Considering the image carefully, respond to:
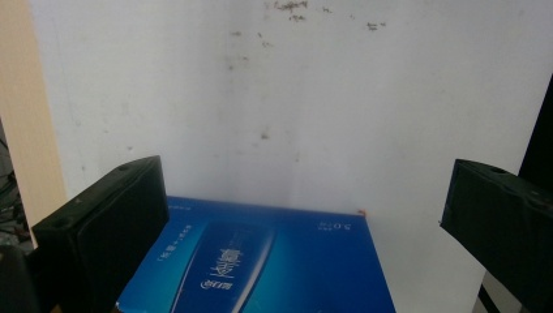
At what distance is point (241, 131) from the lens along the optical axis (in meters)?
0.295

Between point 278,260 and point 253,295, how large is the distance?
0.138ft

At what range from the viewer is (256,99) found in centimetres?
28.4

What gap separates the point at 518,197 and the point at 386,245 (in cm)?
27.4

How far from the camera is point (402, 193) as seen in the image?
29.6 centimetres

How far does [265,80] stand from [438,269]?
286 millimetres

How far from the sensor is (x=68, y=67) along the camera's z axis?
296 millimetres

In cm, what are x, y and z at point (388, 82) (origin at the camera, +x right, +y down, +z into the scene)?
(10.7, -6.9, 26.6)

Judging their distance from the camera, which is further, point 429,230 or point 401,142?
point 429,230

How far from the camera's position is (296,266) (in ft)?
0.732

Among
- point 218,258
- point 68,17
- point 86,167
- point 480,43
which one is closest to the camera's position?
point 218,258

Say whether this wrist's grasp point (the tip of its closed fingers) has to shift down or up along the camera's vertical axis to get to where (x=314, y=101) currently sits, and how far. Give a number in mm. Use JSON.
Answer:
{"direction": "up", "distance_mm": 61}

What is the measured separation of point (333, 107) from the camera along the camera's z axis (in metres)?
0.278

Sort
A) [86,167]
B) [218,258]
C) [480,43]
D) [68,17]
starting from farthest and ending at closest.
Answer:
[86,167]
[68,17]
[480,43]
[218,258]

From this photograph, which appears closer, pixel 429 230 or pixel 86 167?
pixel 429 230

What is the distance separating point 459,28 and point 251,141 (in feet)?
0.715

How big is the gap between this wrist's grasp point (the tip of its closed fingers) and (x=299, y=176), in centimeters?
19.2

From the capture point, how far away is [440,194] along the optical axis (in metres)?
0.293

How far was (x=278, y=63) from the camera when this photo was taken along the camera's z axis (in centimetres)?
27.2

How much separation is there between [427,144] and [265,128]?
0.162 metres

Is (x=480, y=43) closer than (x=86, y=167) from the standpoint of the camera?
Yes

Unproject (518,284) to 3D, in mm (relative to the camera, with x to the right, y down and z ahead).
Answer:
(59, 31, 68)

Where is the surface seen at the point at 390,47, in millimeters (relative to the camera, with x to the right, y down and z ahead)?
(106, -99, 257)

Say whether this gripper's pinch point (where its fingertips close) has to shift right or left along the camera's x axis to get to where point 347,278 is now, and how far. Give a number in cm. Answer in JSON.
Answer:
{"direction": "right", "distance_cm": 4.4}

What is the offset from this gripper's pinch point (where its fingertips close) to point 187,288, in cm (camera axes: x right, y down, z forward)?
(-7.1, 8.5, 8.1)

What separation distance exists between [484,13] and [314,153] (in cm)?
19.1

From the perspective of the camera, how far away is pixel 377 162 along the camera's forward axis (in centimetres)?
28.9
